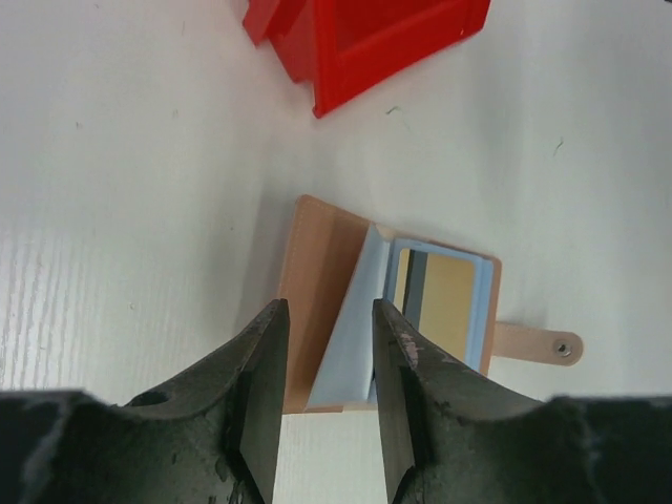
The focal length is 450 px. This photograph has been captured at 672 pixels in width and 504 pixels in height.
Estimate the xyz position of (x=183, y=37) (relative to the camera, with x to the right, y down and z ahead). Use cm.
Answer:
(-7.7, -10.7, 22.6)

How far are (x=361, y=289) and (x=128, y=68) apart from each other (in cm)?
15.7

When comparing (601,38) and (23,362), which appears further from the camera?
(601,38)

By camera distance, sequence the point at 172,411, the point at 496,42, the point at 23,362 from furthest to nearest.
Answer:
the point at 496,42, the point at 23,362, the point at 172,411

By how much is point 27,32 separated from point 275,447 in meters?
0.209

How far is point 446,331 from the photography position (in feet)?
0.880

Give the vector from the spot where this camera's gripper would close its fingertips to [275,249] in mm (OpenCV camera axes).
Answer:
(-30, -20, 91)

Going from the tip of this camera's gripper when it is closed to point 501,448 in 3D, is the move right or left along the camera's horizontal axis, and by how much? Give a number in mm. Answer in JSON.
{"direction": "right", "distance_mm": 18}

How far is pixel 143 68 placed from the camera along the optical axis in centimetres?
21.8

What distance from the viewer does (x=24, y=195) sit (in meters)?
0.198

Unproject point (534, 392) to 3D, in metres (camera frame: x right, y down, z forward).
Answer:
(0.136, 0.096, 0.308)

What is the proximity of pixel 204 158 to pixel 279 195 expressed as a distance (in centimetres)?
4.3

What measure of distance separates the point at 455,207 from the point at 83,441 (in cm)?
27.2

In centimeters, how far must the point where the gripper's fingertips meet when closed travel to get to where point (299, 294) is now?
7.7

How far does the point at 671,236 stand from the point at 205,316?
1.223 feet

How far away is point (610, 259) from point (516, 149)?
119 millimetres

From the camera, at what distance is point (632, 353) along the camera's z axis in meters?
0.348

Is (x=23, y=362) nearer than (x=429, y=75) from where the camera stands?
Yes

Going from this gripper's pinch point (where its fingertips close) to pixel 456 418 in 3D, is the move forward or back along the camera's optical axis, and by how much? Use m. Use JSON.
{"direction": "back", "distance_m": 0.093}

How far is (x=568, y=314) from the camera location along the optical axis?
0.322 metres

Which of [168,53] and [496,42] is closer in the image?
[168,53]

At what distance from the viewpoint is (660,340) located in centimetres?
36.0

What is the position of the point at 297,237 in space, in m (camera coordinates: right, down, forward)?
(-0.019, -0.007, 0.226)

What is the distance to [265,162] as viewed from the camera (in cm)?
24.0

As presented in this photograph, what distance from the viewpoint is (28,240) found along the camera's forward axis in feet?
0.649

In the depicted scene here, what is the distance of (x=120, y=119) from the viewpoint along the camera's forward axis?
0.213 m

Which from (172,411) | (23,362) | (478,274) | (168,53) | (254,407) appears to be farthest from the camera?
(478,274)
